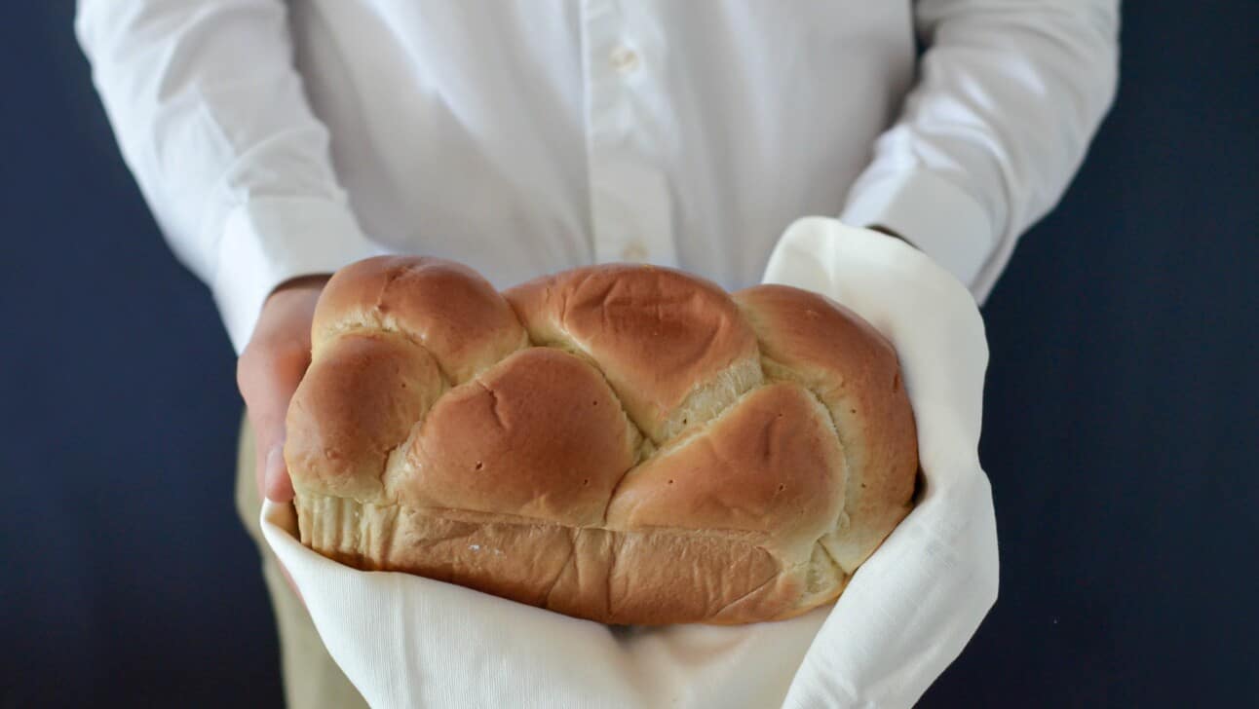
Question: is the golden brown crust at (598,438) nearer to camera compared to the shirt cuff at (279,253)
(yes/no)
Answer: Yes

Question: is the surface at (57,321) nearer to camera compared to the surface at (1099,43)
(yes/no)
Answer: No

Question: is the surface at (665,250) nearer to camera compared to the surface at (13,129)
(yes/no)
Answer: Yes

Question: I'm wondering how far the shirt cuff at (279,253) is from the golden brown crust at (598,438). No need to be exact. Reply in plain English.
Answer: I get 10 inches.

